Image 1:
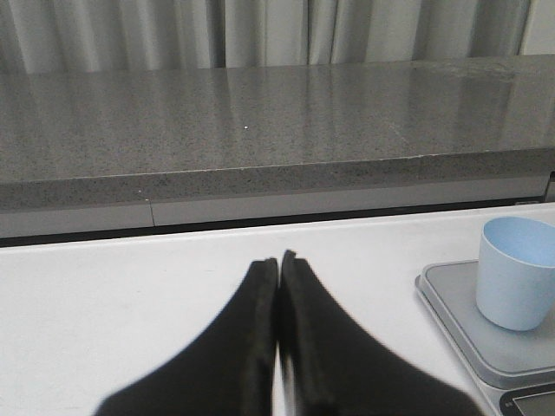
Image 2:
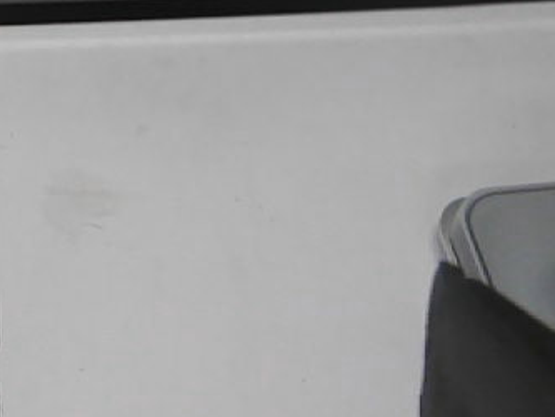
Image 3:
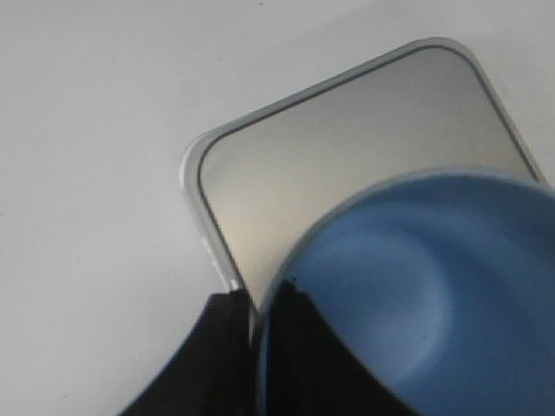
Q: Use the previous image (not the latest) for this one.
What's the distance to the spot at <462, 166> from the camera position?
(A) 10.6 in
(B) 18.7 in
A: B
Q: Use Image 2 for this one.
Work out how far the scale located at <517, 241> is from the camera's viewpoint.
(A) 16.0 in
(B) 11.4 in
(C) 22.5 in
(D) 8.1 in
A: A
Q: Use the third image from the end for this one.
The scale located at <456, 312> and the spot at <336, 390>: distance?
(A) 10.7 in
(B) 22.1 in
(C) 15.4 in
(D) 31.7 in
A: C
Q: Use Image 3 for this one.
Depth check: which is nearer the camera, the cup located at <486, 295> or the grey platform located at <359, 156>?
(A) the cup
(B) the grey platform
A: A
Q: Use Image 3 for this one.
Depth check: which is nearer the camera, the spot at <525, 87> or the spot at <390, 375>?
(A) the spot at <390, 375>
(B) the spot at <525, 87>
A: A
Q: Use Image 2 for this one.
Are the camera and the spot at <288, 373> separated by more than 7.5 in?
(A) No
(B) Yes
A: B
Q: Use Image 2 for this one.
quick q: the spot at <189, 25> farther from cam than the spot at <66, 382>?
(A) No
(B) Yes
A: B
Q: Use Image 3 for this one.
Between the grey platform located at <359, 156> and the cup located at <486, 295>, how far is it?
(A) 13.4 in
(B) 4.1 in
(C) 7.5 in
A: B
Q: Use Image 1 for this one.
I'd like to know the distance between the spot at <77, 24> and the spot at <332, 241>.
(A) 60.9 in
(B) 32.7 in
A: B
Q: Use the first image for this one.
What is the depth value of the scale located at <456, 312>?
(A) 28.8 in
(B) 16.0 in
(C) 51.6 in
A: B
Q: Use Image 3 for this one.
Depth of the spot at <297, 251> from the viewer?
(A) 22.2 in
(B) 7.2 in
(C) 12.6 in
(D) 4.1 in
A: B
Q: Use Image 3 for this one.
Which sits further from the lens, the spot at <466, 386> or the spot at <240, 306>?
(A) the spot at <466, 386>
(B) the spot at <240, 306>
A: A
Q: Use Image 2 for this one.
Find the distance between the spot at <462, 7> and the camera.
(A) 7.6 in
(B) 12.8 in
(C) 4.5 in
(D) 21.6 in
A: D
